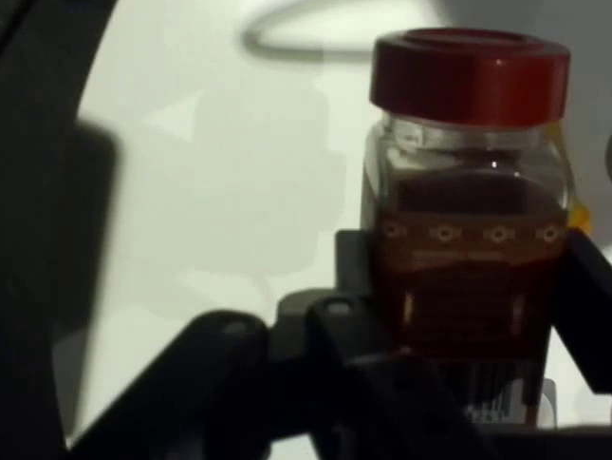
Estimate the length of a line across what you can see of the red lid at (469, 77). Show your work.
True span ≈ 4.1 cm
Opposite edges: (372, 68), (566, 86)
Span in the image = √((566 − 372)² + (86 − 68)²) = 195 px
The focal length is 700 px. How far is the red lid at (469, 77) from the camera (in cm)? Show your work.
Distance = focal length × true span / span in the image = 700 × 4.1 / 195 = 14.7 cm
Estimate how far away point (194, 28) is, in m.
0.309
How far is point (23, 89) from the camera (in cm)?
33.6
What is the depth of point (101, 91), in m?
0.329
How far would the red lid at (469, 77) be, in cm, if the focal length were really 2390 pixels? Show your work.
Distance = focal length × true span / span in the image = 2390 × 4.1 / 195 = 50.3 cm
